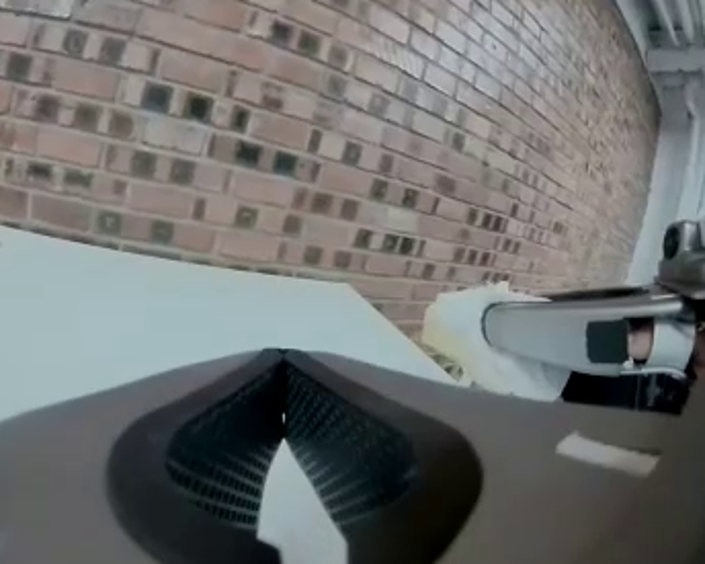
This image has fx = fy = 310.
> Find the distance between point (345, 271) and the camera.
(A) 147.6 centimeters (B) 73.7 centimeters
(B)
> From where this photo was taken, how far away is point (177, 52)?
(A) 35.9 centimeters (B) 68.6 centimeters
(A)
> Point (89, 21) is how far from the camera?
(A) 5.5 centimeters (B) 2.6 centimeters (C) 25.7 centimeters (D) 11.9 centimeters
(C)
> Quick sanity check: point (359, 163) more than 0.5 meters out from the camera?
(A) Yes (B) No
(A)
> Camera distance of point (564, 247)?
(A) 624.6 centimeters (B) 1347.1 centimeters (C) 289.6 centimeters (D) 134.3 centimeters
(D)
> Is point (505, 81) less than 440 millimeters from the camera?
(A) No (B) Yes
(A)
